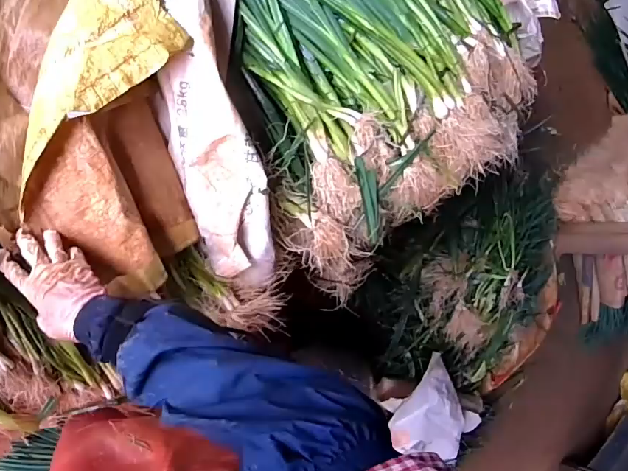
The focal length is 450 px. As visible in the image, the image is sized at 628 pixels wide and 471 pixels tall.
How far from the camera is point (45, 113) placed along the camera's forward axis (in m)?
0.412

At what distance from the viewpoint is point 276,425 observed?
0.272 meters

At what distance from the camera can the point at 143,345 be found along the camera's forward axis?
0.349 metres

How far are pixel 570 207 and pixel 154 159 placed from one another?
1987 mm

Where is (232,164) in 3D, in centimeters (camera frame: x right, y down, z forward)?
(-10.2, -9.0, 55.9)

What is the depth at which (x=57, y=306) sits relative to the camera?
40.0 cm

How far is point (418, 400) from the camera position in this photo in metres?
1.297

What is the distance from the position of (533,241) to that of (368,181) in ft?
3.722

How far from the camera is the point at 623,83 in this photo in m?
2.339

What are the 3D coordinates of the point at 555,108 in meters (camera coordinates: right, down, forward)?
(1.249, -0.543, 1.989)

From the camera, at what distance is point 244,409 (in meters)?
0.299

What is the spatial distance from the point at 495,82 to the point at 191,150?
49.8cm

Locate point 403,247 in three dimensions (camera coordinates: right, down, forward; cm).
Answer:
(26.3, 4.0, 132.0)

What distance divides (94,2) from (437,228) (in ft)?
3.688

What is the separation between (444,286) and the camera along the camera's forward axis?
4.212 feet

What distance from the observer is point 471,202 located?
1.408 m

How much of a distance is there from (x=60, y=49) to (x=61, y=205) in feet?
0.614
